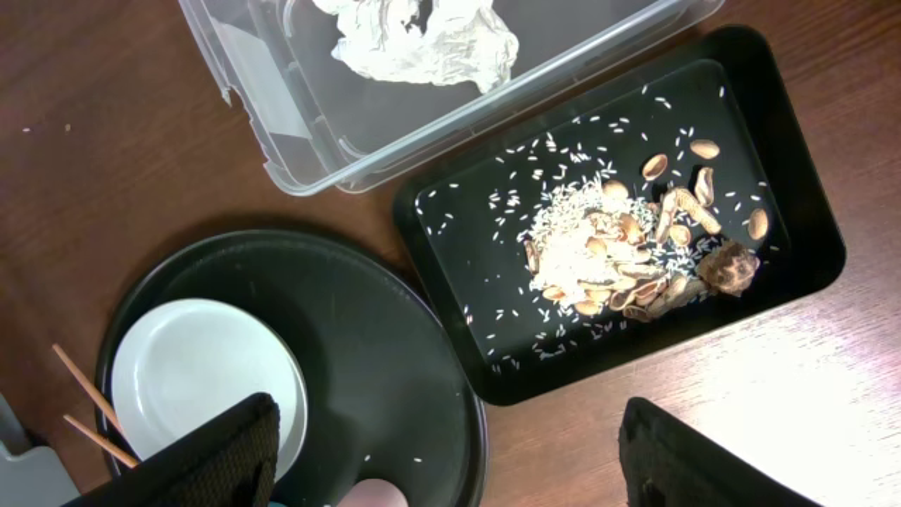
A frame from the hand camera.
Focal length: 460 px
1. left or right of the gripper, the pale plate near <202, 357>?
left
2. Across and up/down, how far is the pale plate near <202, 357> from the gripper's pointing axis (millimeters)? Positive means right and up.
(-225, -188)
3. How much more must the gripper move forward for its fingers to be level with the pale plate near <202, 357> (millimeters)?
264
